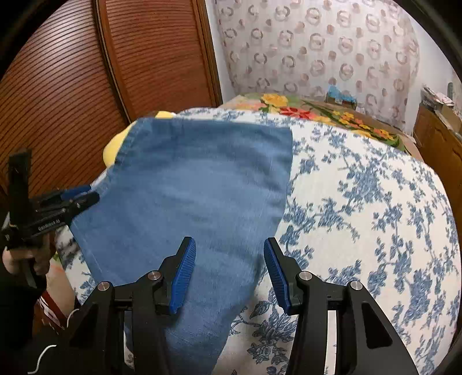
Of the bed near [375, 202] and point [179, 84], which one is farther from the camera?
Point [179, 84].
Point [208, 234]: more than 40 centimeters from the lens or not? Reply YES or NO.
NO.
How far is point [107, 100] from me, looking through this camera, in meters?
0.593 meters.
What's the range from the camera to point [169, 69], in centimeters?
77.9 centimeters.
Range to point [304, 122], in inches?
12.6 inches.
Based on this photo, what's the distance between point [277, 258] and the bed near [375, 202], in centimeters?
19.2 centimeters.
